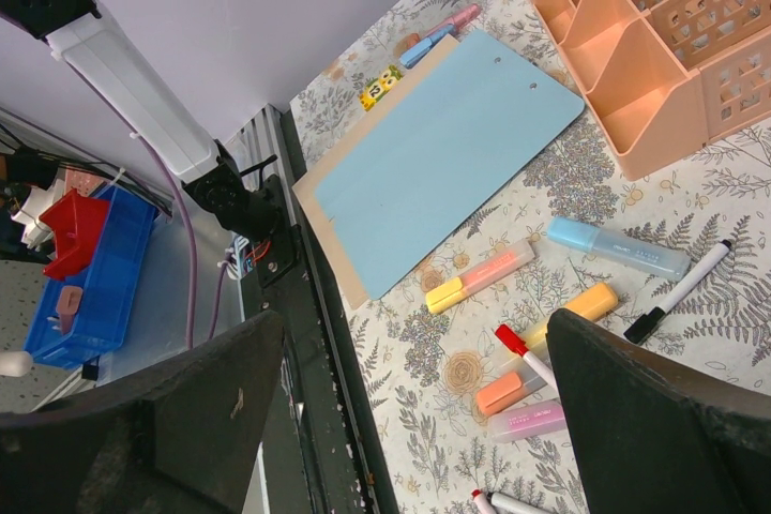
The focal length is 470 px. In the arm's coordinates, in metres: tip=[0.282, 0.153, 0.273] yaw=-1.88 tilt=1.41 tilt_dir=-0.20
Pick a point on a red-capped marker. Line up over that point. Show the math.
Red-capped marker: pixel (505, 334)
Spot straight below the gripper: (612, 430)
Gap right in the image ≈ -0.065 m
Gap up in the image ≈ 0.079 m
Image right, in the arm's axes = (cos(yaw), sin(yaw)) = (cos(-1.88), sin(-1.88)) = (-0.304, -0.953)
Image up, in the arm's axes = (-sin(yaw), cos(yaw)) = (0.953, -0.304)
Move = gap right · image right + gap up · image up = -0.065 · (-0.304, -0.953) + 0.079 · (0.953, -0.304) = (0.095, 0.038) m
New position = tip + move = (0.282, 0.153) + (0.095, 0.038) = (0.377, 0.191) m
Distance to move = √(0.095² + 0.038²) = 0.102 m
Lined up already (within 0.02 m)? 0.102 ≥ 0.02, so no
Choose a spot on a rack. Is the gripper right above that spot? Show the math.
Rack: pixel (632, 43)
Spot straight below the gripper: (612, 430)
Gap right in the image ≈ 0.090 m
Gap up in the image ≈ 0.292 m
Image right, in the arm's axes = (cos(yaw), sin(yaw)) = (cos(-1.88), sin(-1.88)) = (-0.304, -0.953)
Image up, in the arm's axes = (-sin(yaw), cos(yaw)) = (0.953, -0.304)
Move = gap right · image right + gap up · image up = 0.090 · (-0.304, -0.953) + 0.292 · (0.953, -0.304) = (0.251, -0.175) m
New position = tip + move = (0.282, 0.153) + (0.251, -0.175) = (0.533, -0.022) m
Distance to move = √(0.251² + (-0.175)²) = 0.306 m
Lined up (within 0.02 m)? 0.306 ≥ 0.02, so no
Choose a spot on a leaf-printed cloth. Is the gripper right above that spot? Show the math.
Leaf-printed cloth: pixel (768, 192)
Spot straight below the gripper: (612, 430)
Gap right in the image ≈ 0.147 m
Gap up in the image ≈ 0.159 m
Image right, in the arm's axes = (cos(yaw), sin(yaw)) = (cos(-1.88), sin(-1.88)) = (-0.304, -0.953)
Image up, in the arm's axes = (-sin(yaw), cos(yaw)) = (0.953, -0.304)
Move = gap right · image right + gap up · image up = 0.147 · (-0.304, -0.953) + 0.159 · (0.953, -0.304) = (0.107, -0.188) m
New position = tip + move = (0.282, 0.153) + (0.107, -0.188) = (0.389, -0.035) m
Distance to move = √(0.107² + (-0.188)²) = 0.216 m
Lined up (within 0.02 m)? 0.216 ≥ 0.02, so no
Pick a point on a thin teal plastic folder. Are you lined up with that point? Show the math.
Thin teal plastic folder: pixel (484, 112)
Spot straight below the gripper: (612, 430)
Gap right in the image ≈ -0.071 m
Gap up in the image ≈ 0.352 m
Image right, in the arm's axes = (cos(yaw), sin(yaw)) = (cos(-1.88), sin(-1.88)) = (-0.304, -0.953)
Image up, in the arm's axes = (-sin(yaw), cos(yaw)) = (0.953, -0.304)
Move = gap right · image right + gap up · image up = -0.071 · (-0.304, -0.953) + 0.352 · (0.953, -0.304) = (0.357, -0.039) m
New position = tip + move = (0.282, 0.153) + (0.357, -0.039) = (0.639, 0.114) m
Distance to move = √(0.357² + (-0.039)²) = 0.359 m
Lined up (within 0.02 m)? 0.359 ≥ 0.02, so no
